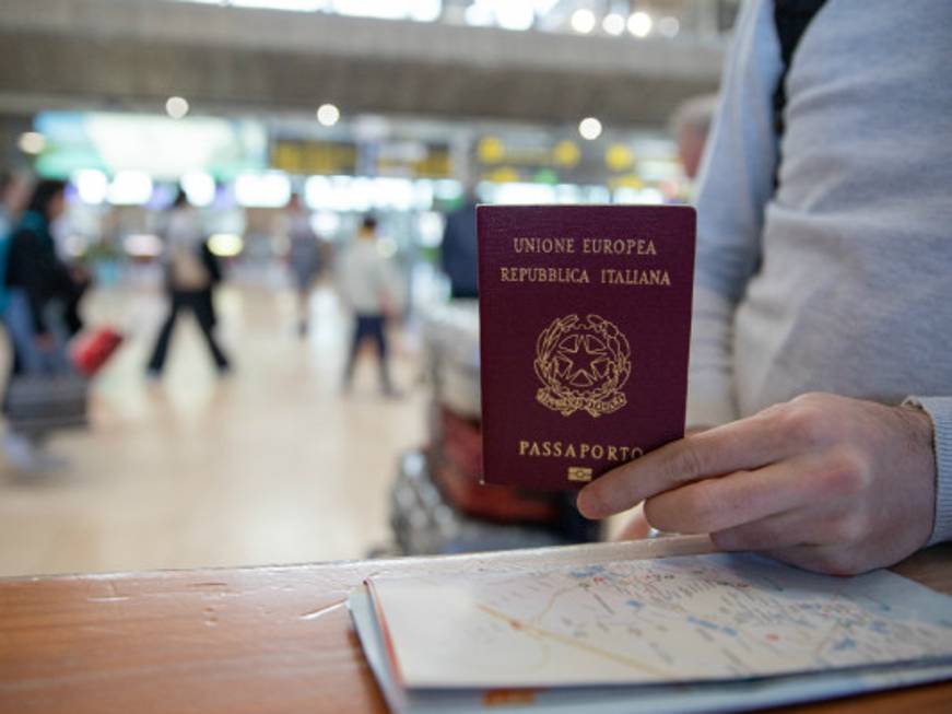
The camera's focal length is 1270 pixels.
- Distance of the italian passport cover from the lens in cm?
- 52.5 cm.
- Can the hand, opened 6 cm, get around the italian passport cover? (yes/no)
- No.
